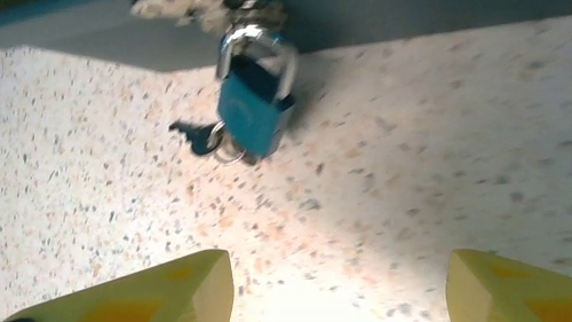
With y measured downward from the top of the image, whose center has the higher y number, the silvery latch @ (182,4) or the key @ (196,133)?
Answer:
The key
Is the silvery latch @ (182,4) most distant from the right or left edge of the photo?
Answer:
Right
